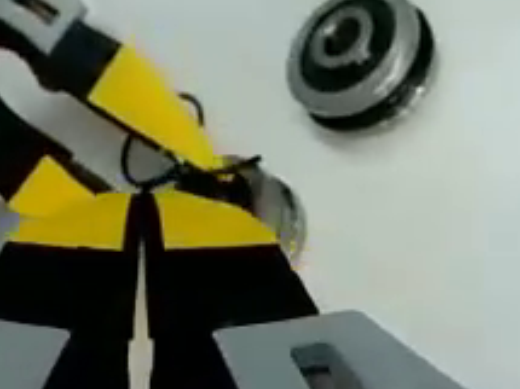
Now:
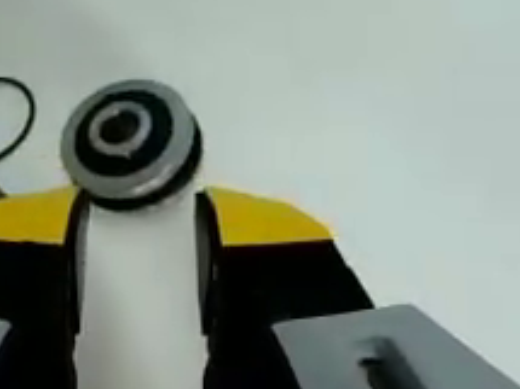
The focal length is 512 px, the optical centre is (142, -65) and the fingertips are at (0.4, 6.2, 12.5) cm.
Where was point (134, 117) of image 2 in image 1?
[354, 22]
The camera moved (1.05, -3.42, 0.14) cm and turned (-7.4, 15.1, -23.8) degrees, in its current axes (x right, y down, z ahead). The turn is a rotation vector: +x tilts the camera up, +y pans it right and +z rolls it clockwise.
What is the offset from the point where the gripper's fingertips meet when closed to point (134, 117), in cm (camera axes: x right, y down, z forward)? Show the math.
In image 1: (354, 22)
Lens distortion: large, but it mostly cancels out here
Corrected for the turn = (354, 22) rotated by (7.4, -15.1, 23.8) degrees = (174, -1)
Disparity in y = -1 - 117 = -118 px
Pixels from centre = -1 - (-65) = 64 px
Depth = (focal length * move down - pixels from centre * move ahead) / disparity = (512 * (-3.42) - 64 * 0.14) / (-118) = (-1751.04 - 8.96) / (-118) = -1760 / (-118) = 14.9 cm
Right of the camera ≈ -0.2 cm
Down from the camera ≈ 5.6 cm
From the fingertips = (right, down, depth) - fingertips = (-0.2, 5.6, 14.9) - (0.4, 6.2, 12.5) = (-0.6, -0.6, 2.4) cm
If I closed now, would that point be between the fingertips? no
